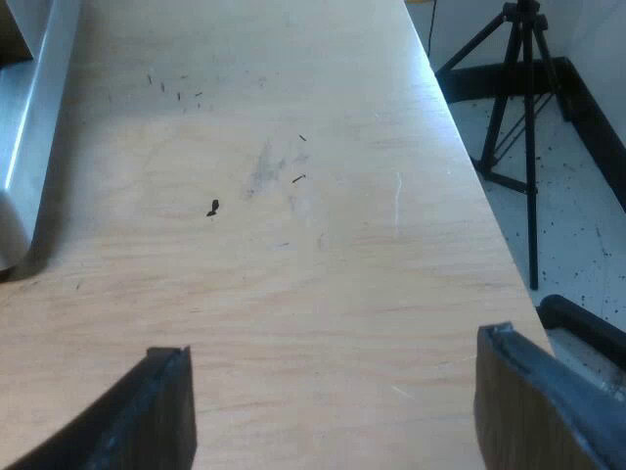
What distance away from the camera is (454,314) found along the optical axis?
309 millimetres

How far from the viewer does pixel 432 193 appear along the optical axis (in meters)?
0.362

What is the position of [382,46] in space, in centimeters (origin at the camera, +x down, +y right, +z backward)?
(-15.1, 4.6, -45.4)

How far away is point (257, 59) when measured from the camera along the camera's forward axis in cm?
45.0

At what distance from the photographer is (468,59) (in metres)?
1.494

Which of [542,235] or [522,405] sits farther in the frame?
[542,235]

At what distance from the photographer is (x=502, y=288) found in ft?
1.042

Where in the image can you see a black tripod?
[523,108]

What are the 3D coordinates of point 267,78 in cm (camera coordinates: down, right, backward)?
(-12.1, -3.9, -43.6)

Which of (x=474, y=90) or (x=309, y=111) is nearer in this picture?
(x=309, y=111)

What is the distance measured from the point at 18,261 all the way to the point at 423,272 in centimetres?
21.7

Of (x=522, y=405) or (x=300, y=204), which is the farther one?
(x=300, y=204)

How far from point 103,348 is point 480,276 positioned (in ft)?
0.658

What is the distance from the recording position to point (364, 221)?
35.0 centimetres

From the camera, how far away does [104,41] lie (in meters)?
0.471

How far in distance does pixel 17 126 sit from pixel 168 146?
3.61 inches

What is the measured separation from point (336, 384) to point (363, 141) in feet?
0.562

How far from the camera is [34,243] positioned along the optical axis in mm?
349
